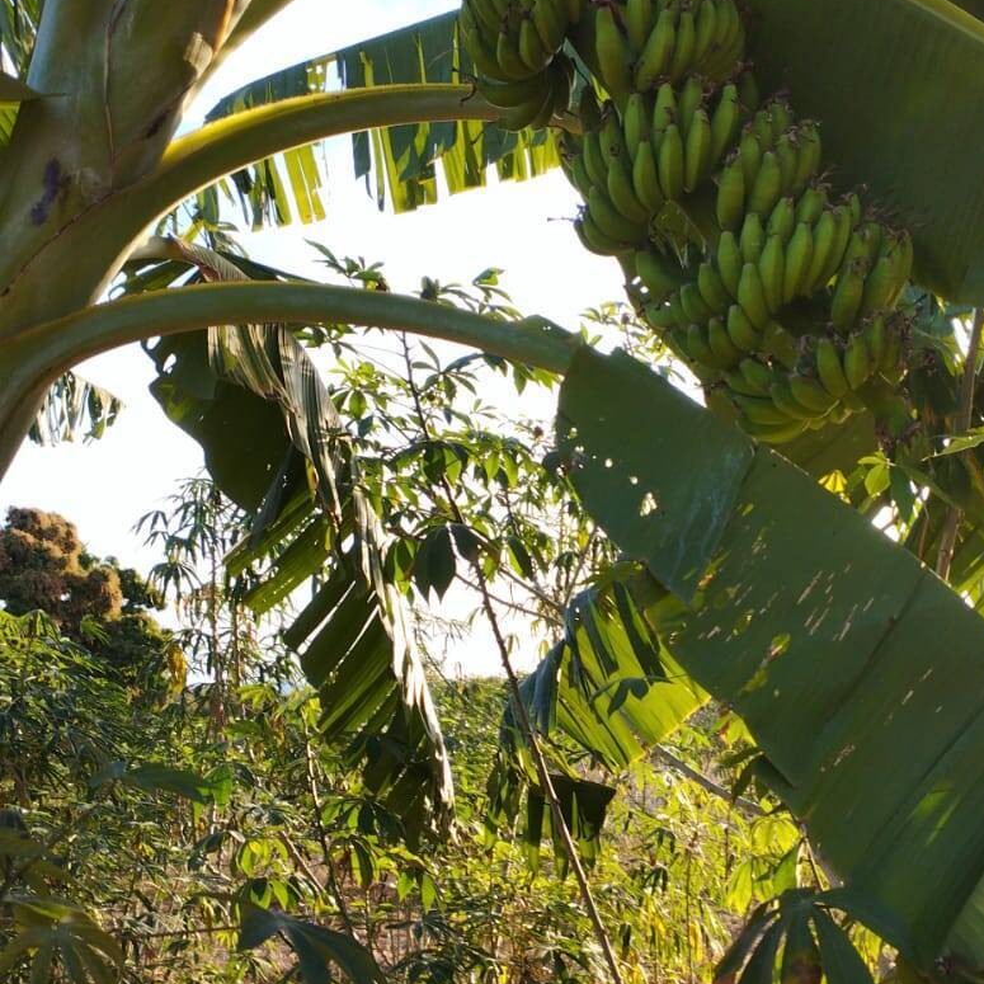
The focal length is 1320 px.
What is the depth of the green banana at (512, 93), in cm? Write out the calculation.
Edge pixels: (478, 92), (547, 81)
Real span ≈ 10.8 cm
Apparent span = √((547 − 478)² + (92 − 81)²) = 70 px
Depth = focal length × real span ÷ apparent span = 1320 × 10.8 ÷ 70 = 203.7 cm
